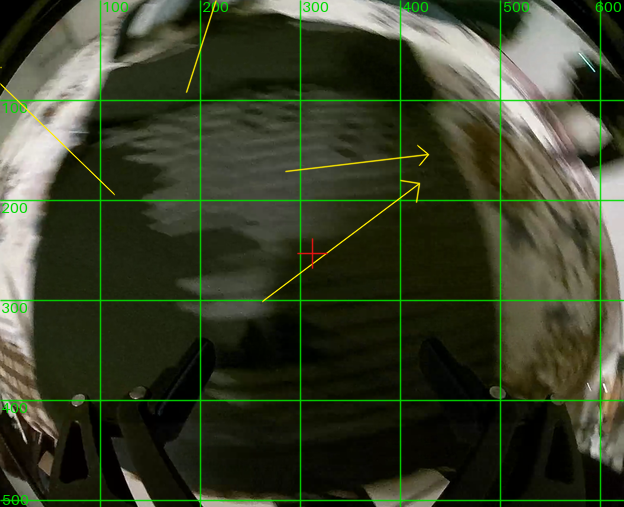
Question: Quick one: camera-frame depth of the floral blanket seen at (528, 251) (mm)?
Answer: ~188 millimeters

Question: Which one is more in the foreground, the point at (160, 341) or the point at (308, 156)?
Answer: the point at (160, 341)

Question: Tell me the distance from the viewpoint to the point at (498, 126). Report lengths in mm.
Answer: ~247 millimeters

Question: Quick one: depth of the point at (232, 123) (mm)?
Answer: ~207 millimeters

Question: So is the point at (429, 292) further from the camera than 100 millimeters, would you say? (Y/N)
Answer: Y

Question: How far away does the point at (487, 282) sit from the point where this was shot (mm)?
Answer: ~177 millimeters

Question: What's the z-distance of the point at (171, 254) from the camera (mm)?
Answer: ~166 millimeters

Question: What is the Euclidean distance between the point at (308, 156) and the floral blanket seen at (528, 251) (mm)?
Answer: ~246 millimeters

